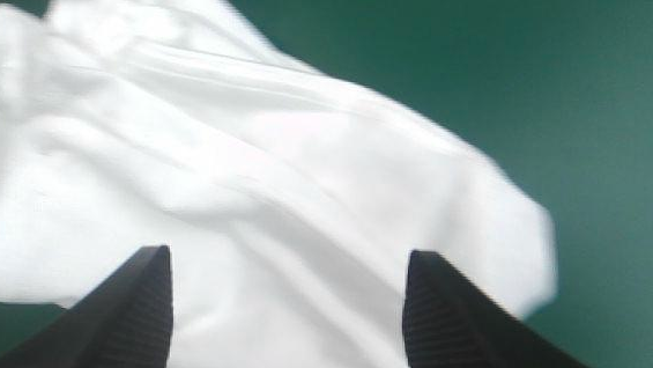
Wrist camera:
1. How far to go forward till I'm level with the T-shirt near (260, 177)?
14 centimeters
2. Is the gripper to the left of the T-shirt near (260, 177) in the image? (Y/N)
N
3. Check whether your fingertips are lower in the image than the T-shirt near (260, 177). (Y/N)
Y
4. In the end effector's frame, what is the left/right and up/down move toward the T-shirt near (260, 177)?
1 centimeter to the left / 4 centimeters down
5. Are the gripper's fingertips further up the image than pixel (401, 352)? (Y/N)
Y
